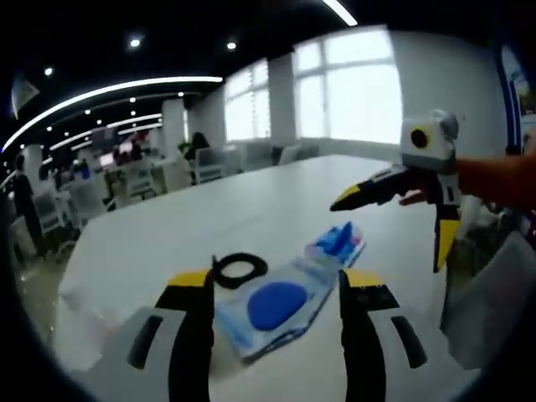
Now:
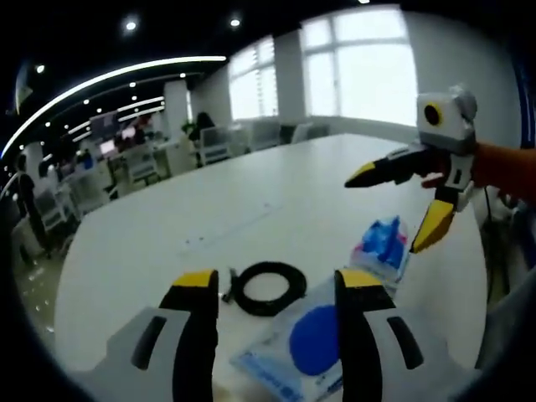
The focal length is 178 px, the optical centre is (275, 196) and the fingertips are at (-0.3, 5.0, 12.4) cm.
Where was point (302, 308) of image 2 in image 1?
[260, 283]
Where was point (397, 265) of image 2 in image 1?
[345, 259]
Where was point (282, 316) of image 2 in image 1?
[242, 288]
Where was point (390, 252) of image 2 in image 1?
[341, 249]
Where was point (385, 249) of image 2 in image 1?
[333, 245]
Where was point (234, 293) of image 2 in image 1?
[216, 277]
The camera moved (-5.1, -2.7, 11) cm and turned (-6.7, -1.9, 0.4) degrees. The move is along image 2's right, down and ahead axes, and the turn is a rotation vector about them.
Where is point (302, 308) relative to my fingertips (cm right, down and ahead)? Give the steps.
In image 1: (260, 283)
Lens distortion: too large to triangulate
Depth ≈ 20.1 cm
Right of the camera ≈ 3.6 cm
Down from the camera ≈ 14.9 cm
Offset = (right, down, depth) - fingertips = (3.6, 14.9, 20.1) - (-0.3, 5.0, 12.4) = (3.9, 9.9, 7.7) cm
Between the fingers? no
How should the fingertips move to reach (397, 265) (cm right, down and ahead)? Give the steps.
In image 1: (345, 259)
Lens distortion: too large to triangulate
Depth ≈ 23.8 cm
Right of the camera ≈ 21.1 cm
Down from the camera ≈ 12.0 cm
Offset = (right, down, depth) - fingertips = (21.1, 12.0, 23.8) - (-0.3, 5.0, 12.4) = (21.4, 7.0, 11.4) cm
Between the fingers? no
